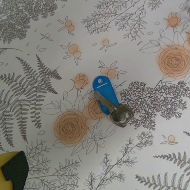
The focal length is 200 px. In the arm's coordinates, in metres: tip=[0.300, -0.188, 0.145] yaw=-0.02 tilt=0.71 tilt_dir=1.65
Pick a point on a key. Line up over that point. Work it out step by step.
Key: pixel (109, 102)
Going straight down, the gripper lands at: (131, 147)
Error right in the picture: about -0.024 m
Error up in the picture: about 0.052 m
Picture right, in the arm's axes = (cos(yaw), sin(yaw)) = (cos(-0.02), sin(-0.02)) = (1.000, -0.020)
Picture up, in the arm's axes = (-sin(yaw), cos(yaw)) = (0.020, 1.000)
Move = error right * picture right + error up * picture up = -0.024 * (1.000, -0.020) + 0.052 * (0.020, 1.000) = (-0.023, 0.052) m
Target = tip + move = (0.300, -0.188) + (-0.023, 0.052) = (0.277, -0.136) m
Distance to move = sqrt((-0.023)^2 + 0.052^2) = 0.057 m
Lined up already (within 0.02 m)? 0.057 >= 0.02, so no
